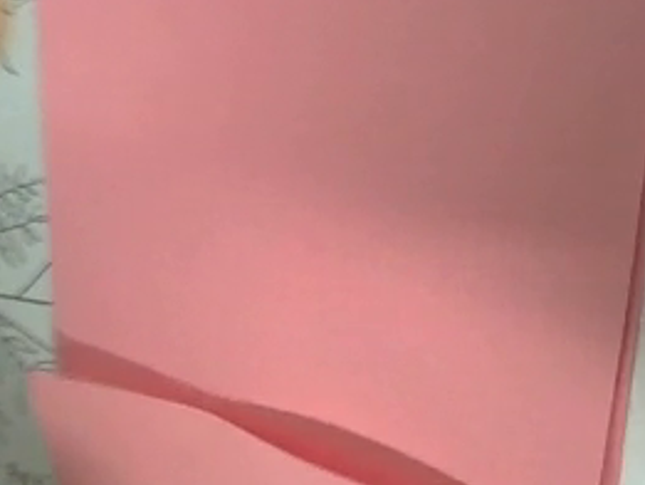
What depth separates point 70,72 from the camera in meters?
0.156

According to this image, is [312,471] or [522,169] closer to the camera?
[522,169]

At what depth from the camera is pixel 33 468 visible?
0.187 meters

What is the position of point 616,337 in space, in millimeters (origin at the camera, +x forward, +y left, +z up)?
(115, -33, -11)

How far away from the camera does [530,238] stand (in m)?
0.118

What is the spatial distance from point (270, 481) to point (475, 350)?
44 millimetres

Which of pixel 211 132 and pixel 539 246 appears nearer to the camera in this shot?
pixel 539 246

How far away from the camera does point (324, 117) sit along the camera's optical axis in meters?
0.130

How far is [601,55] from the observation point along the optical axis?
0.108m

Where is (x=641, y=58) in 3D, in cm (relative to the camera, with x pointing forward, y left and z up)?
(10.6, -3.4, 2.0)

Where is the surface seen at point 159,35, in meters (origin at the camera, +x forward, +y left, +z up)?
(0.143, 0.025, 0.031)

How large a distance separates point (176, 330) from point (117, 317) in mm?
14

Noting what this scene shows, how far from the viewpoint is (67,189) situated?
0.163m

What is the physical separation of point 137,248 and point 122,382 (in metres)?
0.025

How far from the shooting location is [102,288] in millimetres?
163

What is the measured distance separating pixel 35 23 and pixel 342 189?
0.064m

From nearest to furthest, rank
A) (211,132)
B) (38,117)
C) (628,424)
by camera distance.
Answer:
(628,424), (211,132), (38,117)

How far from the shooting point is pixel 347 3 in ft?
0.408

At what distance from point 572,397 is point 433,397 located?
1.9cm

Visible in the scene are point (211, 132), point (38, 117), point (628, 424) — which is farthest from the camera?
point (38, 117)

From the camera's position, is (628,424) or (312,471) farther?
(312,471)

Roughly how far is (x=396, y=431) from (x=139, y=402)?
0.050 meters

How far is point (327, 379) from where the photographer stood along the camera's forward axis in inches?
5.52
